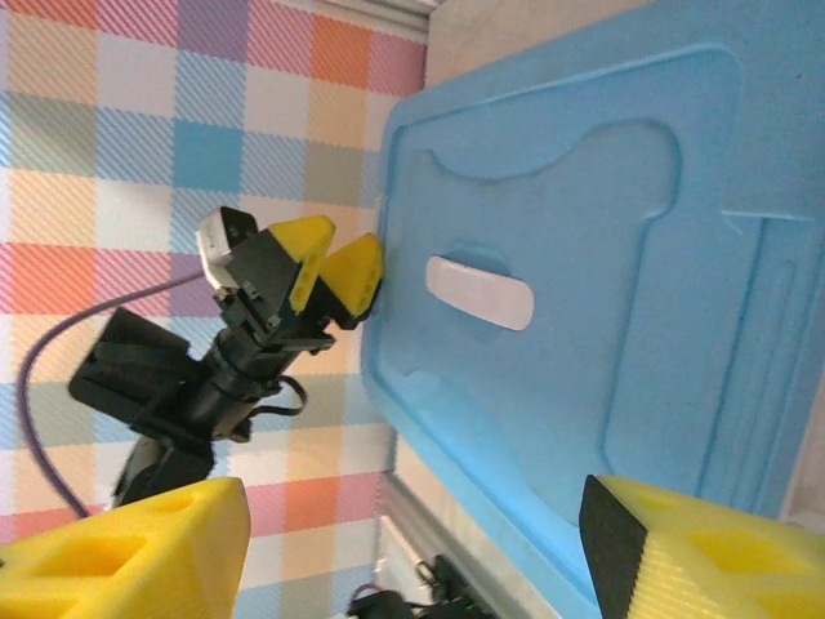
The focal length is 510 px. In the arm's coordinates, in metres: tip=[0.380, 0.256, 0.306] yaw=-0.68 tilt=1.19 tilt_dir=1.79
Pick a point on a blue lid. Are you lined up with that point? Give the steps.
Blue lid: pixel (628, 168)
Where the gripper would land if lowered straight down: (777, 457)
Offset right in the picture ≈ -0.035 m
Offset up in the picture ≈ 0.100 m
Picture right, in the arm's axes = (cos(yaw), sin(yaw)) = (cos(-0.68), sin(-0.68)) = (0.778, -0.629)
Picture up, in the arm's axes = (-sin(yaw), cos(yaw)) = (0.629, 0.778)
Move = offset right × picture right + offset up × picture up = -0.035 × (0.778, -0.629) + 0.100 × (0.629, 0.778) = (0.036, 0.100) m
Goal = tip + move = (0.380, 0.256) + (0.036, 0.100) = (0.416, 0.356) m
Length of the move = √(0.036² + 0.100²) = 0.106 m
Lined up (within 0.02 m)? 0.106 ≥ 0.02, so no
